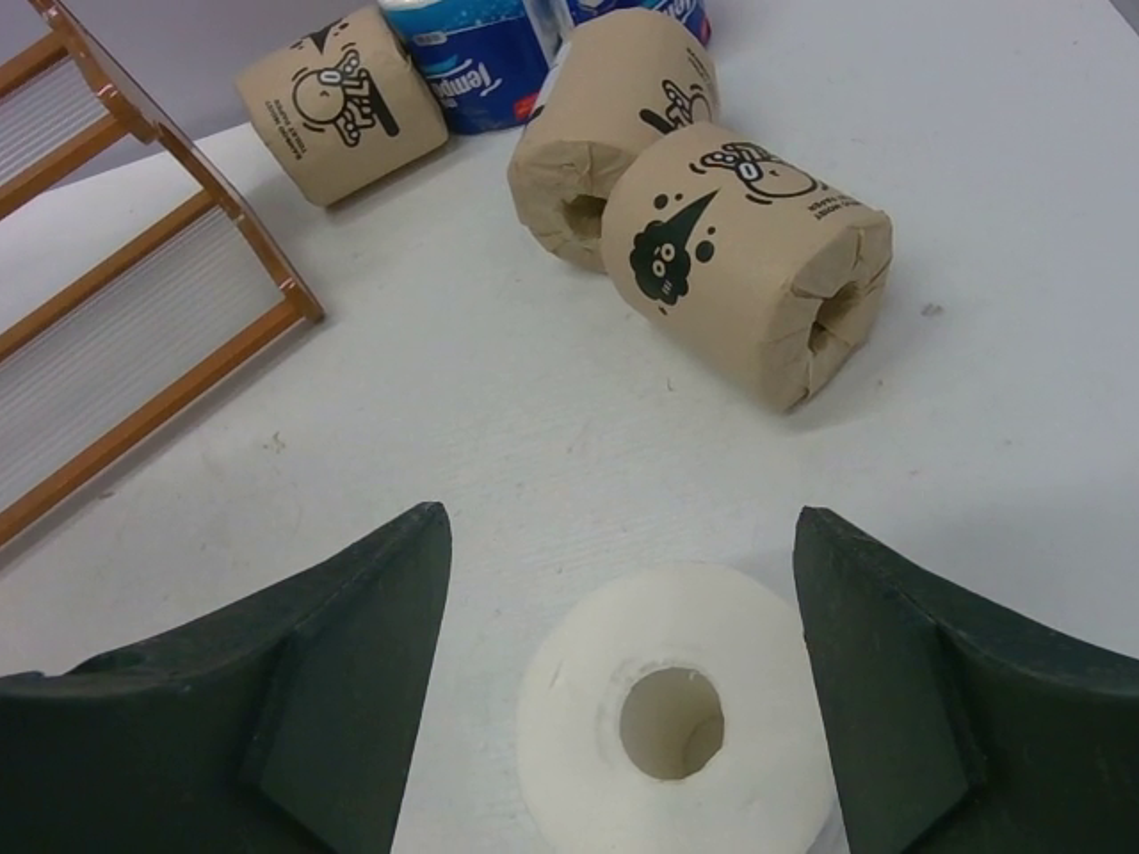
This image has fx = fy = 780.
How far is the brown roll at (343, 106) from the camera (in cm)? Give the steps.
Physical size ~ 11.0 cm
Edge pixels: (268, 146), (413, 70)
Size in the image = sqrt((413 - 268)**2 + (146 - 70)**2) = 164 px
Depth = focal length * physical size / size in the image = 780 * 11.0 / 164 = 52.3 cm
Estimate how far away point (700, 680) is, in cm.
25.5
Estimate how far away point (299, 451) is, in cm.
47.9
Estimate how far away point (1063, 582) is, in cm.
33.2
